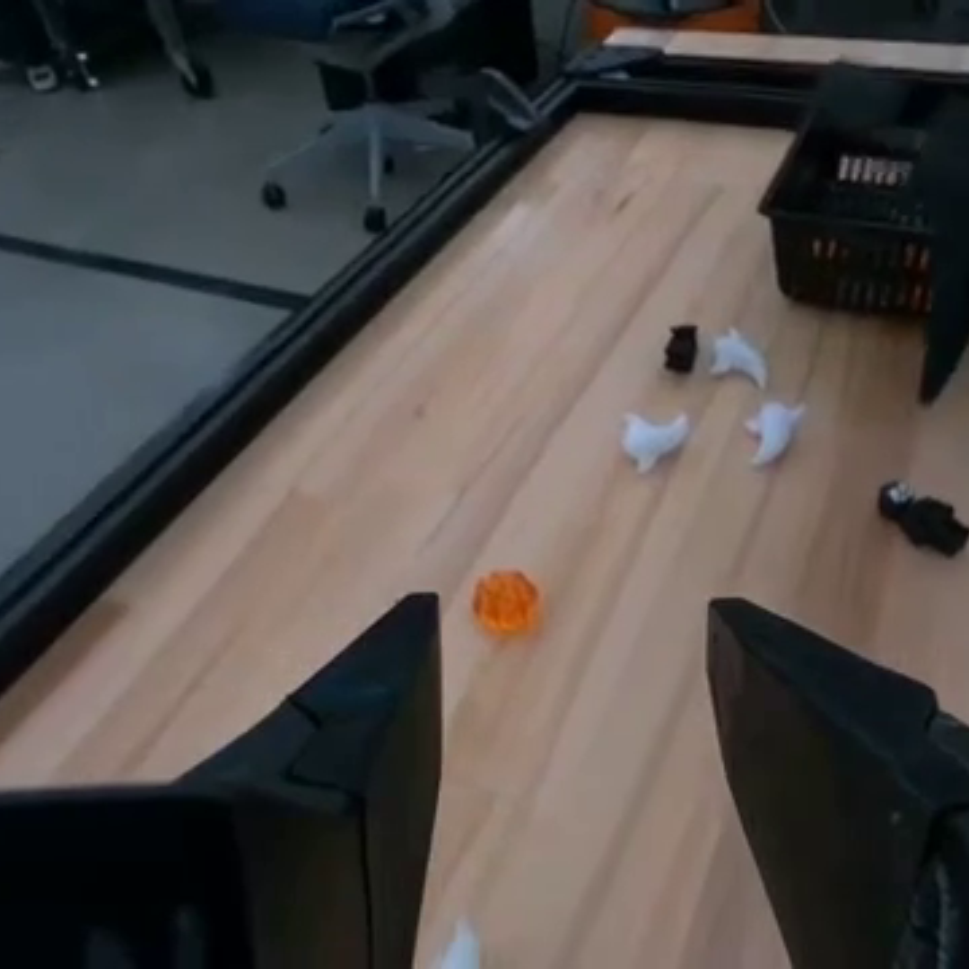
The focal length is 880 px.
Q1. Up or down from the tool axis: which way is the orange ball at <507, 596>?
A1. The gripper should go down.

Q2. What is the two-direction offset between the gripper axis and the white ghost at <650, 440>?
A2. It's 3.7 cm right and 4.8 cm down.

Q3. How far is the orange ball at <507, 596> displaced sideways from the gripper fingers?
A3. Close to 2.0 cm left.

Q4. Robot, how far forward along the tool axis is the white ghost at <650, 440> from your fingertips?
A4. 25.1 cm more.

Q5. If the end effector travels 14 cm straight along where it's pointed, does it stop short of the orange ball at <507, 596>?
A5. Yep.

